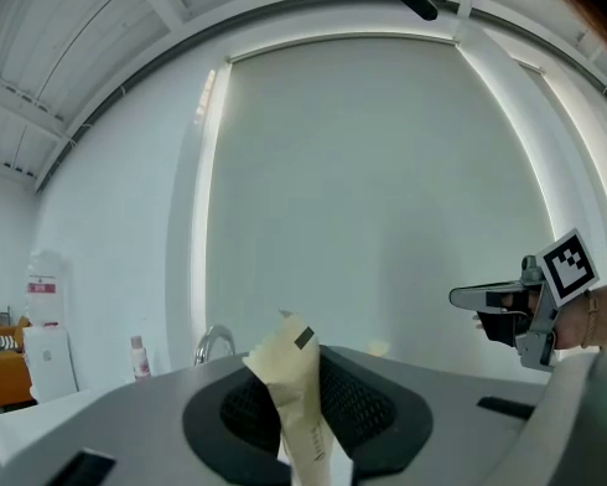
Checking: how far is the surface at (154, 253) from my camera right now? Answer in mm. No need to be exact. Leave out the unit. 547
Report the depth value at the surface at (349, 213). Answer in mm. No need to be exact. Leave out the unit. 618
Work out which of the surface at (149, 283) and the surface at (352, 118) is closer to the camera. surface at (149, 283)
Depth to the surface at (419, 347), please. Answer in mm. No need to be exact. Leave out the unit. 481
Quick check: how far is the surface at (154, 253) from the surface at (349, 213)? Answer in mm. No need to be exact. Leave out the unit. 689
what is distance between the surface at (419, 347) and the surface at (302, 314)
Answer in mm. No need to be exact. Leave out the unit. 391
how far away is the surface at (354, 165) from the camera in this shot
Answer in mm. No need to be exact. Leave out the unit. 655
